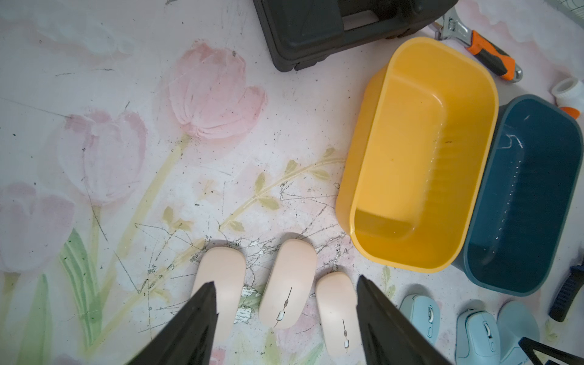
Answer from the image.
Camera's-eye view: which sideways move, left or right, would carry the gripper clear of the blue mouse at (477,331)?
left
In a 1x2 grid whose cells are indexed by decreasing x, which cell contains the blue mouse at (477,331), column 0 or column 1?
column 0
